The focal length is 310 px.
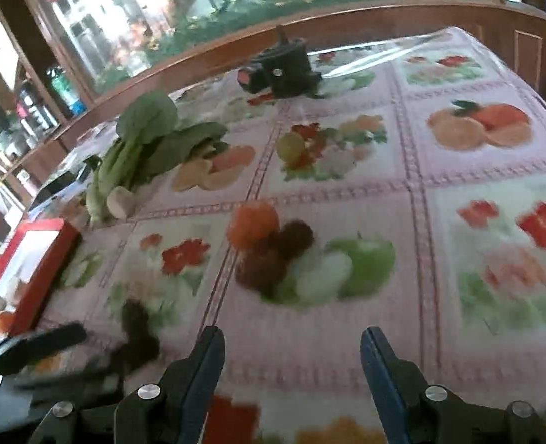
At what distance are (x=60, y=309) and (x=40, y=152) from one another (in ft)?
5.113

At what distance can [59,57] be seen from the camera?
1061 mm

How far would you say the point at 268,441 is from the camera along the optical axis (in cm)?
11.5

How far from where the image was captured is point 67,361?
0.618 feet

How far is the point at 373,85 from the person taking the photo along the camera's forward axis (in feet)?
0.978

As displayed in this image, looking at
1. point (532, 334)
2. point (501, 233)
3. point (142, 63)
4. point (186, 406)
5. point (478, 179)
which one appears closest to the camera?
point (186, 406)

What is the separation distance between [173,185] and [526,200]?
0.294 metres

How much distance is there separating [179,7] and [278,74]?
1.041 m

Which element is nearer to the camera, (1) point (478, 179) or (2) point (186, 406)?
(2) point (186, 406)

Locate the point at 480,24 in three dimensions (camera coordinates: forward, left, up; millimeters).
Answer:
(756, -726, 747)

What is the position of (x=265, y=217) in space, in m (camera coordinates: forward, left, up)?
(0.182, 0.004, 0.003)

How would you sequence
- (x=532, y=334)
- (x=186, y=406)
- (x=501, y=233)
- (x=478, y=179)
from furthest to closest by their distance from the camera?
(x=478, y=179)
(x=501, y=233)
(x=532, y=334)
(x=186, y=406)

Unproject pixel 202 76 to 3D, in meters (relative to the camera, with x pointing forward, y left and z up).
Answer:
(1.136, 0.287, 0.593)

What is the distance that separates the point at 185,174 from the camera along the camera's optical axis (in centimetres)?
30.1

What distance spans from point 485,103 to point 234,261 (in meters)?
0.246

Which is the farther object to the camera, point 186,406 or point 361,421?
point 361,421

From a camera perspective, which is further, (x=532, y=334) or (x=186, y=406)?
(x=532, y=334)

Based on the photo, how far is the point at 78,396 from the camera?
91mm

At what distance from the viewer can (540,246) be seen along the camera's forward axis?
0.116m

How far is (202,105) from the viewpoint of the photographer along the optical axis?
434 millimetres

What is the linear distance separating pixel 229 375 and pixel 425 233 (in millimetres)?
132

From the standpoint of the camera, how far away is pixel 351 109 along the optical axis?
280 millimetres

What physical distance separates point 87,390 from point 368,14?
117.0cm
